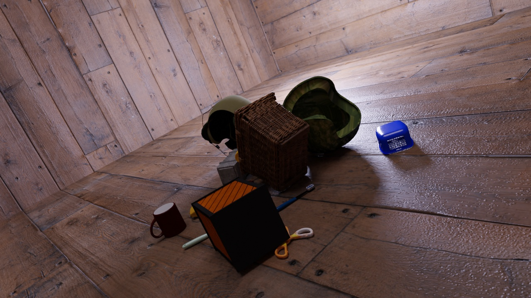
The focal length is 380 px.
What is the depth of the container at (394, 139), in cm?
112.2
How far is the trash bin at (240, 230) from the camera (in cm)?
89.7
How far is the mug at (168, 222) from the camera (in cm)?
116.6
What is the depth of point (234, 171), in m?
1.325
